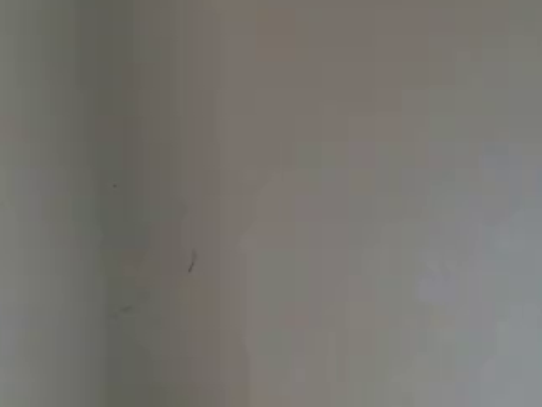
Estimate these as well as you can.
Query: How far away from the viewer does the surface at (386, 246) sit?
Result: That's 593 millimetres.
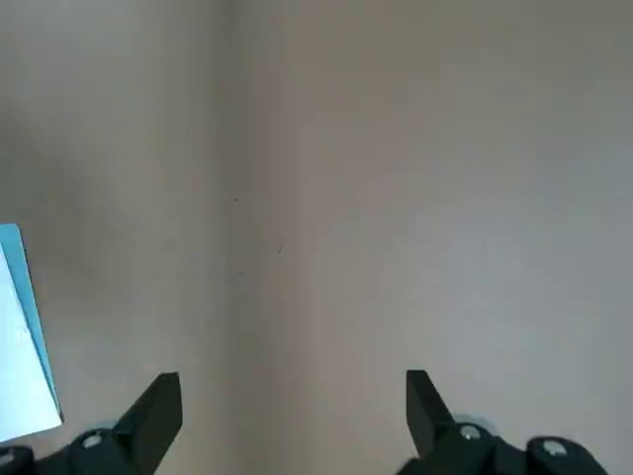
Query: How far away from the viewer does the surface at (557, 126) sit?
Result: That's 576 millimetres.
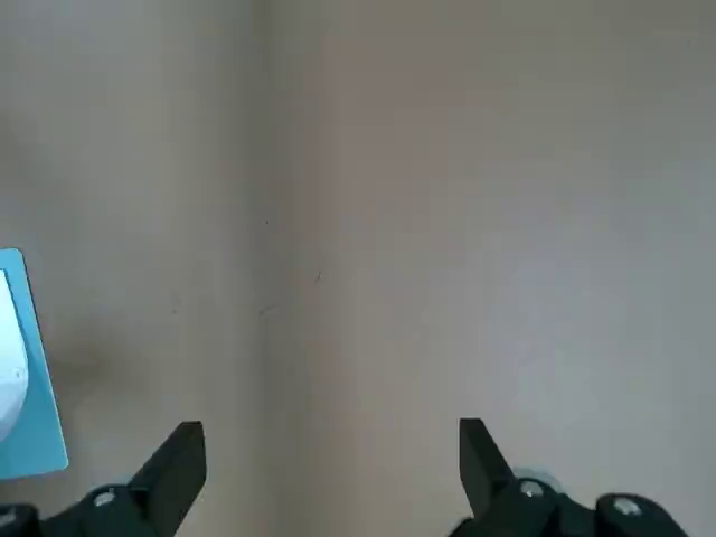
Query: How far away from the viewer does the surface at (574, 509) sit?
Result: That's 97 millimetres.
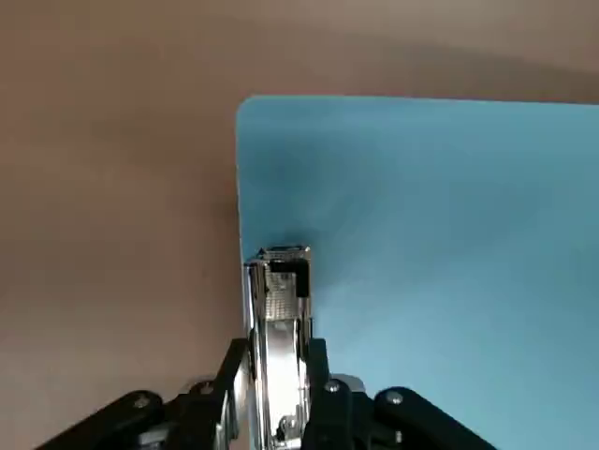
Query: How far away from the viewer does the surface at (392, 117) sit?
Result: That's 142 millimetres.
